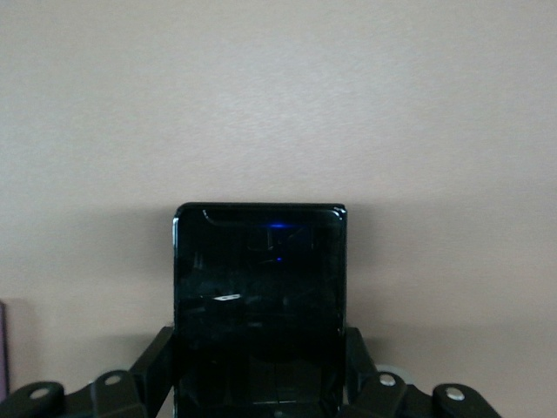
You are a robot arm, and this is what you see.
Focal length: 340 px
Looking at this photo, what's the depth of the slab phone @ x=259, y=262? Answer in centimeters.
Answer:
13.1 centimeters or so.
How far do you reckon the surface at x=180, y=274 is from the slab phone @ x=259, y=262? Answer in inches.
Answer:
Best guess: 1.2 inches.
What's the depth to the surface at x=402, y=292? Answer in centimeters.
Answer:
The depth is 15.2 centimeters.
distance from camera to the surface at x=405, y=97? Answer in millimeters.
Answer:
The surface at x=405, y=97 sits about 142 millimeters away.
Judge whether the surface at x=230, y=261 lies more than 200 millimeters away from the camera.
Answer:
no
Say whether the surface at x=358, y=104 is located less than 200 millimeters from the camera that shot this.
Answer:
yes
